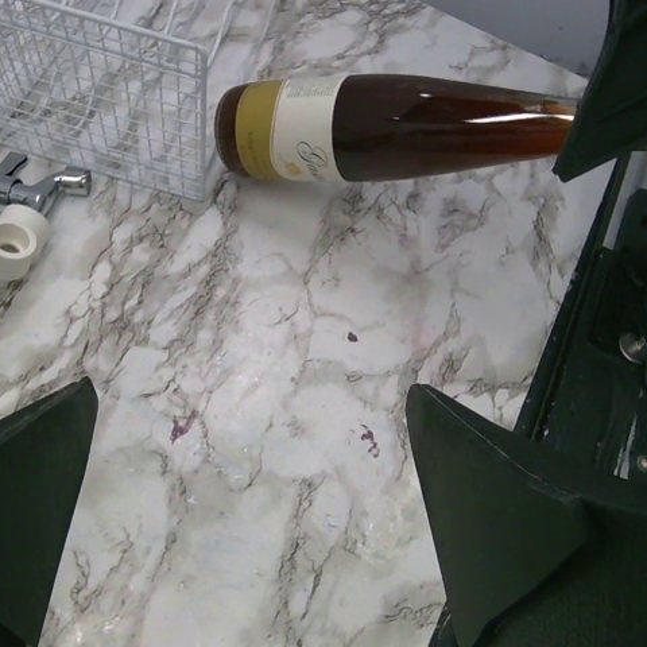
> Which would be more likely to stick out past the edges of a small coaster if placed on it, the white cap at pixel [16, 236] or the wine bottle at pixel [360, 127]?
the wine bottle
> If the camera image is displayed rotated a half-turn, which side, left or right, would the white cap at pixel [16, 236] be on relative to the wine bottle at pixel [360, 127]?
right
